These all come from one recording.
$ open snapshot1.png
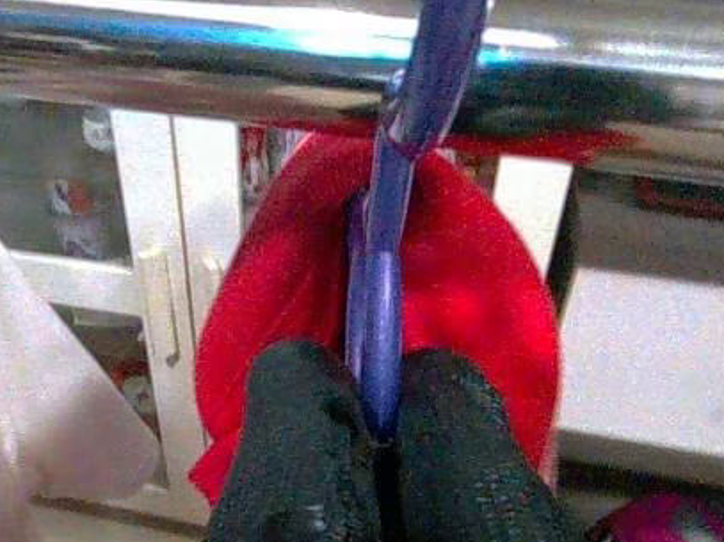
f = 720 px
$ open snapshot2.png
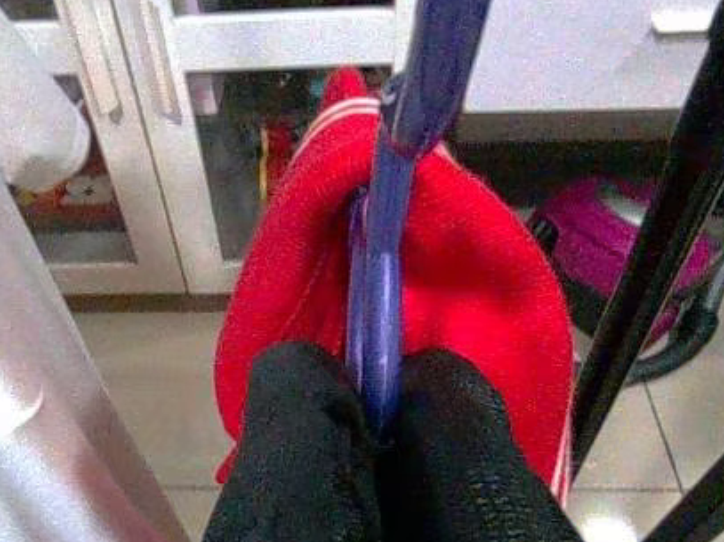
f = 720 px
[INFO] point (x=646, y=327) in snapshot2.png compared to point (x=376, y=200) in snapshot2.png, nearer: Point (x=376, y=200) in snapshot2.png.
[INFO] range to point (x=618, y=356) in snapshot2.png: 42 cm.
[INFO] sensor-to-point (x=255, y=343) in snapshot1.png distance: 14 cm.
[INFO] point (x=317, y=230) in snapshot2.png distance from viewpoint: 11 cm.
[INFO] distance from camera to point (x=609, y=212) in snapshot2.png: 101 cm.
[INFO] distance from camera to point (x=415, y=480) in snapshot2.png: 7 cm.
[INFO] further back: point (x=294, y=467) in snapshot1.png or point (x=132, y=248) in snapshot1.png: Point (x=132, y=248) in snapshot1.png.
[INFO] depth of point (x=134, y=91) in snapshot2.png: 84 cm.
